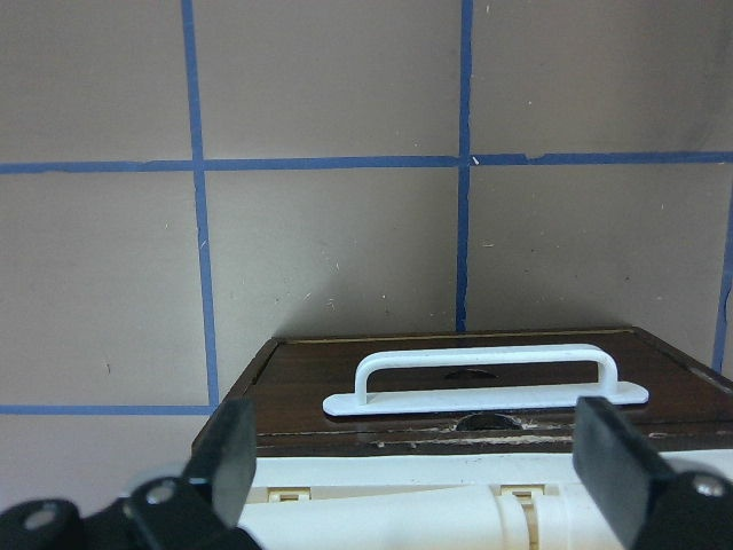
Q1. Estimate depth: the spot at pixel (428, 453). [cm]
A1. around 30 cm

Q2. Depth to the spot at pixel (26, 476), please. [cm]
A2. around 55 cm

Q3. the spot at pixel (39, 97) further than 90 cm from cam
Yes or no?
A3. no

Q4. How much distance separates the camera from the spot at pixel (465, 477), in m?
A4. around 0.28 m

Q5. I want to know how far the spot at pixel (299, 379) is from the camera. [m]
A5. around 0.41 m

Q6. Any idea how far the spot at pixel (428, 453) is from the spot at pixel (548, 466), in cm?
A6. around 6 cm

